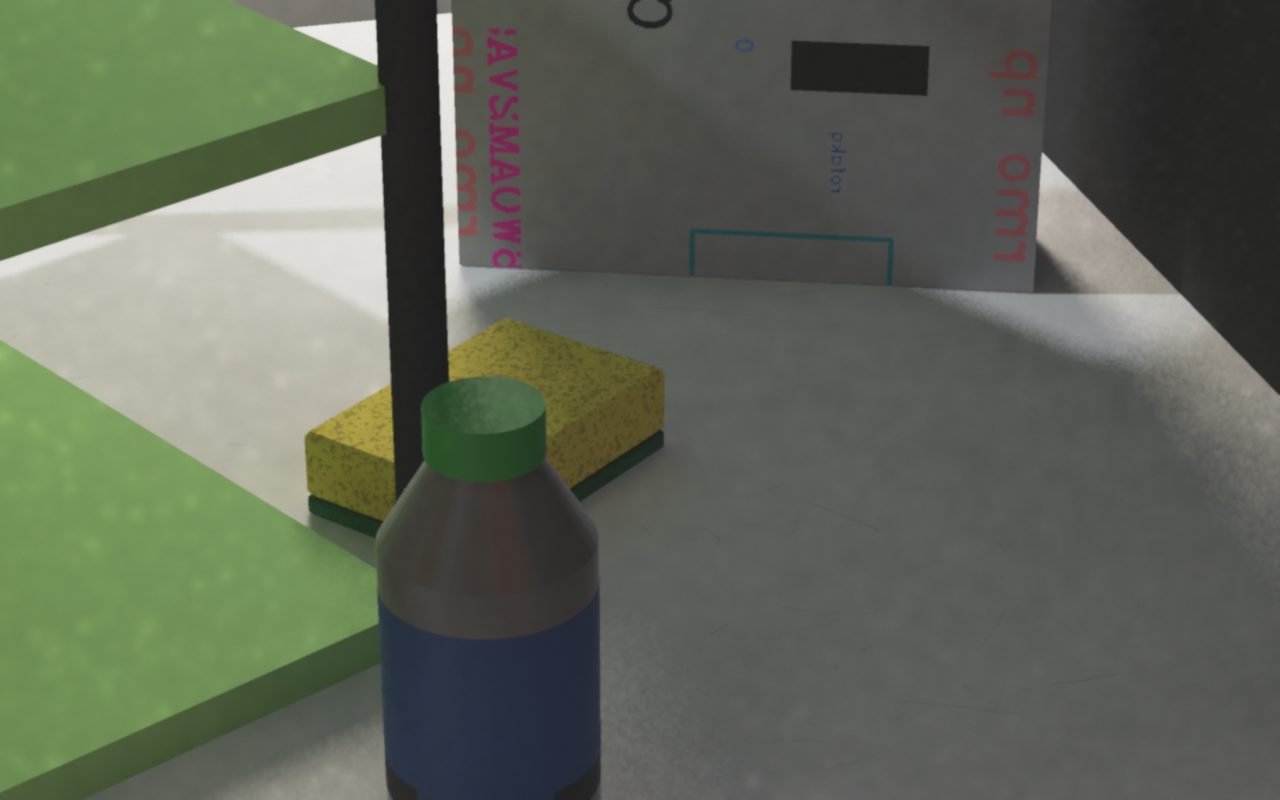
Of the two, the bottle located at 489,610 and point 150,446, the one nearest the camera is the bottle located at 489,610.
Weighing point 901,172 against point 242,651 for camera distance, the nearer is point 242,651.
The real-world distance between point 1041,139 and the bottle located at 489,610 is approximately 38.5 cm.
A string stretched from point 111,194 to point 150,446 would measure 21.7 cm.
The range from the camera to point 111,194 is 75.4 cm.
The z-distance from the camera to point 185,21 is 84.3 cm.
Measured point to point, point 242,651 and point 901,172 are 32.8 cm apart.
